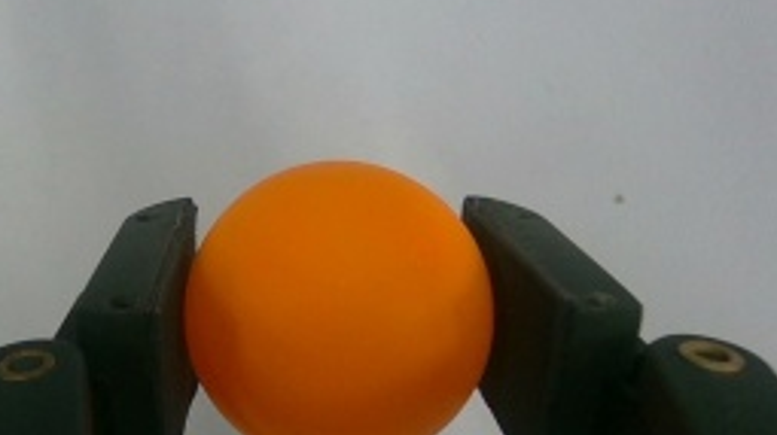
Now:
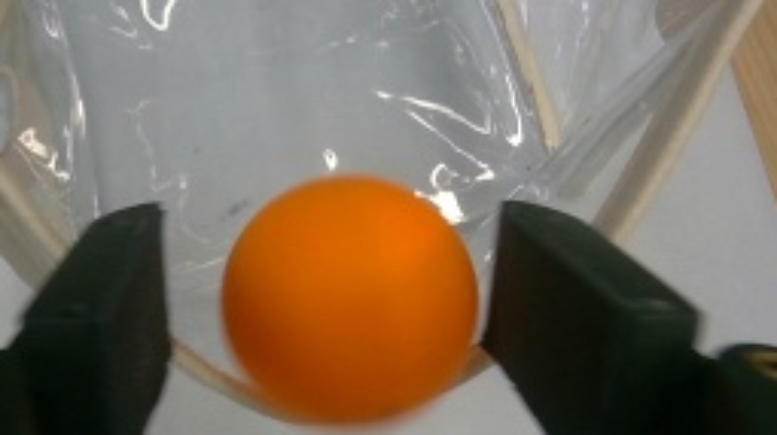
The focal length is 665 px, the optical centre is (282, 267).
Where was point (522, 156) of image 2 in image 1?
out of view
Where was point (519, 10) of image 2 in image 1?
out of view
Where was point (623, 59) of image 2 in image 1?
out of view
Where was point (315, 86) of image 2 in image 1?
out of view
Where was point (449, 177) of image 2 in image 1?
out of view
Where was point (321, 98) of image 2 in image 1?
out of view
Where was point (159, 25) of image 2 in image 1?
out of view
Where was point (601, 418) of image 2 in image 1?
on the gripper
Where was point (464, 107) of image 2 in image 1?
out of view
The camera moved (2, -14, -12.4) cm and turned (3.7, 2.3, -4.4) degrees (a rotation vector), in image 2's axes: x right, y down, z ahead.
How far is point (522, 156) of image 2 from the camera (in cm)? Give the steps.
Match in image 1: out of view, so can't triangulate
Estimated depth ~ 31.7 cm
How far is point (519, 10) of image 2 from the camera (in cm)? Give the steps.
Match in image 1: out of view, so can't triangulate
Estimated depth ~ 32.3 cm
